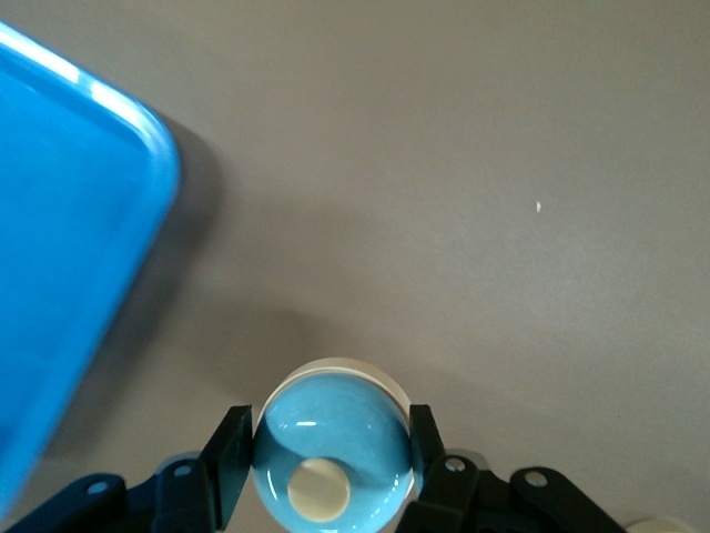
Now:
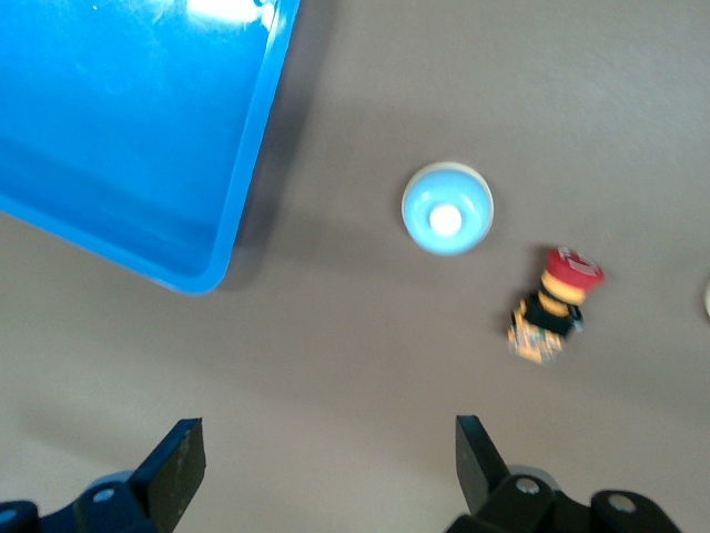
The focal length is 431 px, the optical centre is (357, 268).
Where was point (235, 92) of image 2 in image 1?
[75, 270]
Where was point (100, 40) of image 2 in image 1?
out of view
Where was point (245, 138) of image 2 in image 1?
[69, 338]
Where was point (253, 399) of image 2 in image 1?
out of view
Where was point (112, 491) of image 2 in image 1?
on the gripper
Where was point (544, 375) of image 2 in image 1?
out of view
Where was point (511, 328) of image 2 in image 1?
out of view
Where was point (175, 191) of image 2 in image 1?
out of view
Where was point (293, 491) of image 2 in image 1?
out of view
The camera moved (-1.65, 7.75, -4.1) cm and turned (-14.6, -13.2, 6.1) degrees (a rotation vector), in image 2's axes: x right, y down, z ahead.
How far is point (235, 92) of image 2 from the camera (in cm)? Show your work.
Match in image 1: (75, 270)
Lens distortion: small
Without the rotation = (75, 270) rotated by (14.6, 13.2, -6.1) degrees = (192, 186)
Parallax in y = 186 - 92 = 94 px
Pixels from centre = 186 - 268 = -82 px
Depth = (focal length × move down - pixels from centre × move ahead) / parallax = (431 × 7.75 - (-82) × (-4.1)) / 94 = (3340.25 - 336.2) / 94 = 3004.05 / 94 = 32.0 cm
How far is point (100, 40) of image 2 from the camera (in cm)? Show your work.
Match in image 1: out of view, so can't triangulate
Estimated depth ≈ 31.9 cm
